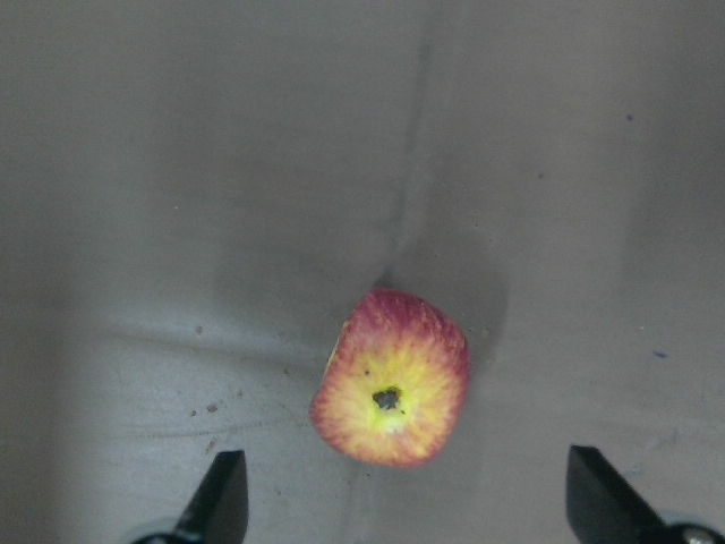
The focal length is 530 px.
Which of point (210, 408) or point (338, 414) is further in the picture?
point (210, 408)

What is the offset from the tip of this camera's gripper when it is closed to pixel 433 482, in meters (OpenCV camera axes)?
(0.021, 0.043, 0.095)

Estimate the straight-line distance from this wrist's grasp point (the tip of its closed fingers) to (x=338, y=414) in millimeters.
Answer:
39

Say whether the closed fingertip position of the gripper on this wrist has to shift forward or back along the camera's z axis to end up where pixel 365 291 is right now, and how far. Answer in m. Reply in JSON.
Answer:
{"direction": "forward", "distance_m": 0.088}

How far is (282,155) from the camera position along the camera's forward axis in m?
0.24

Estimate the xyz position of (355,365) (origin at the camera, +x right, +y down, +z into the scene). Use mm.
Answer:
(-3, 33, 191)

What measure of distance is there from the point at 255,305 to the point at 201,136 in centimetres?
8.3

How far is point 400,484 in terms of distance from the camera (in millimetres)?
256

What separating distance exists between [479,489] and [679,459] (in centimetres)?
9.6

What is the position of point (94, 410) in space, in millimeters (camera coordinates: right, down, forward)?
(-133, 68, 260)

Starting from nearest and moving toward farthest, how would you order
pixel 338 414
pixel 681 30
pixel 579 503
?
1. pixel 579 503
2. pixel 338 414
3. pixel 681 30

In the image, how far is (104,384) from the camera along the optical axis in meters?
0.26

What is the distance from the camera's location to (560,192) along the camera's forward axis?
0.24m

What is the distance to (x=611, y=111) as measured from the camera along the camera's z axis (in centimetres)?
23.7

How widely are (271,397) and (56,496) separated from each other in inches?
4.84

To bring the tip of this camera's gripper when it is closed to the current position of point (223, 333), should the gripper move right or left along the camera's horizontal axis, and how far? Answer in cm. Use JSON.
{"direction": "left", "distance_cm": 8.0}

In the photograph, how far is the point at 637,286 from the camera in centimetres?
24.3

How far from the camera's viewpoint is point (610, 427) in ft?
0.82

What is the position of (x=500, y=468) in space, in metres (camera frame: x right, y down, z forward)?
(0.066, 0.094, 0.253)

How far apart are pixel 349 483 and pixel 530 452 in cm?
8.9

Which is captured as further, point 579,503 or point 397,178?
point 397,178

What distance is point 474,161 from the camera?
9.50 inches

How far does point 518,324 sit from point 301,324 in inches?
4.02

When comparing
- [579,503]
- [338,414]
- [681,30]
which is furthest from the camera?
[681,30]

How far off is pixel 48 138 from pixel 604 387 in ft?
0.95

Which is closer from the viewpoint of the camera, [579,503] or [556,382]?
[579,503]

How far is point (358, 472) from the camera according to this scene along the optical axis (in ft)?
0.84
